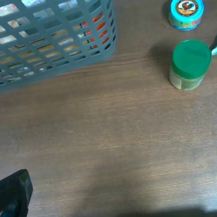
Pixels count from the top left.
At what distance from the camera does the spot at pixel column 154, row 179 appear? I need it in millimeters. 360 millimeters
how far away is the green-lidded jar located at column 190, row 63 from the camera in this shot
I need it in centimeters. 31.8 centimeters
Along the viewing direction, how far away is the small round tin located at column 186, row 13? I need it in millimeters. 404 millimeters
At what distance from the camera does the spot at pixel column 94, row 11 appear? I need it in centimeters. 29.3 centimeters
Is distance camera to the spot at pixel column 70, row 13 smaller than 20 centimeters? no
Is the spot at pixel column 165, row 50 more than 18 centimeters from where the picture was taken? yes
